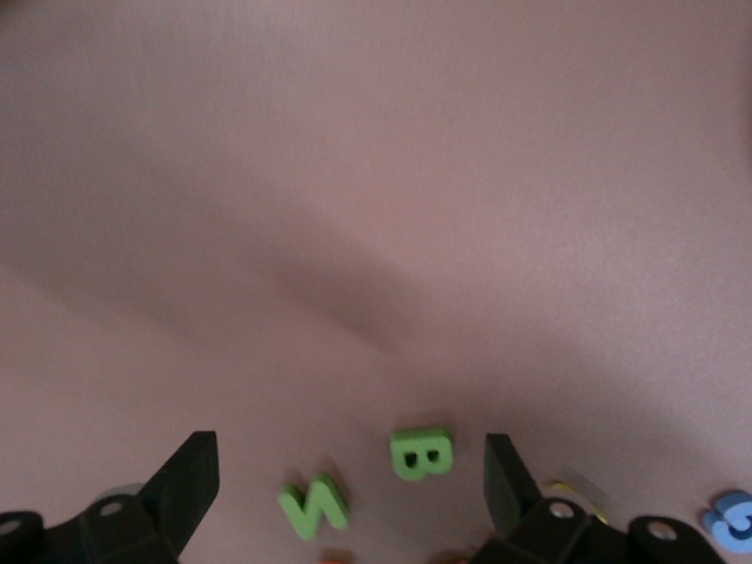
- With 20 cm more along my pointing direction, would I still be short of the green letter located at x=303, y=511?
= no
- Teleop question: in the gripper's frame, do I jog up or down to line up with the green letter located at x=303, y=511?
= down
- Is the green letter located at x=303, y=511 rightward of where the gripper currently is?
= no
